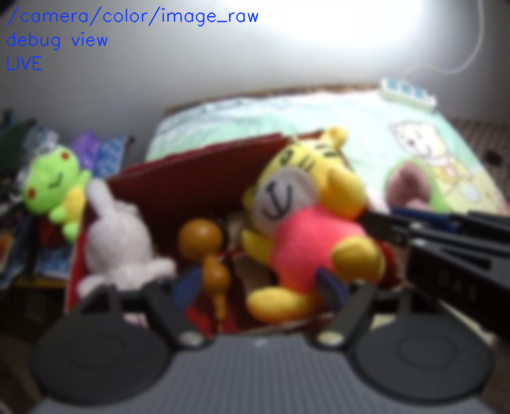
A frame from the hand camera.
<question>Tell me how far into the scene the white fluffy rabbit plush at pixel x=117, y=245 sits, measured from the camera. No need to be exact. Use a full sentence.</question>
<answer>The distance from the camera to the white fluffy rabbit plush at pixel x=117, y=245 comes out to 20 cm.</answer>
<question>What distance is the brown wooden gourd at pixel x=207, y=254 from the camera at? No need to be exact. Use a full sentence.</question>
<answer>The photo places the brown wooden gourd at pixel x=207, y=254 at a depth of 29 cm.</answer>
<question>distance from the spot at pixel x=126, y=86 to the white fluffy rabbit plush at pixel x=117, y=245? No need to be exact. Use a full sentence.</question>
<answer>A straight line from the spot at pixel x=126, y=86 to the white fluffy rabbit plush at pixel x=117, y=245 would be 57 cm long.</answer>
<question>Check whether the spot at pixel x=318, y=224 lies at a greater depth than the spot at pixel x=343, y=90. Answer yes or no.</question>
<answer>No</answer>
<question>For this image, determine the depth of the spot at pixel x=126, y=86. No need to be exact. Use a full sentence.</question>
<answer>The range from the camera to the spot at pixel x=126, y=86 is 52 cm.</answer>
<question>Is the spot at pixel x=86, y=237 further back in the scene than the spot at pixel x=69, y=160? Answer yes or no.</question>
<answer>No</answer>
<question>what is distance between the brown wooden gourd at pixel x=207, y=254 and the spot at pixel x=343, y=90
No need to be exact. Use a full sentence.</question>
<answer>As the crow flies, the brown wooden gourd at pixel x=207, y=254 to the spot at pixel x=343, y=90 is 59 cm.</answer>
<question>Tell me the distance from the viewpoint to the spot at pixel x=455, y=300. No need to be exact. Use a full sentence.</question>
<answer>The spot at pixel x=455, y=300 is at a depth of 6 cm.</answer>
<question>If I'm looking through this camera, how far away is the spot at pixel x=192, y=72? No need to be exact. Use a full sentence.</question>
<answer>The photo places the spot at pixel x=192, y=72 at a depth of 54 cm.</answer>
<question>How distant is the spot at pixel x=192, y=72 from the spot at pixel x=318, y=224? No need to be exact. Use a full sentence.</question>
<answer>From the spot at pixel x=318, y=224 to the spot at pixel x=192, y=72 it is 57 cm.</answer>
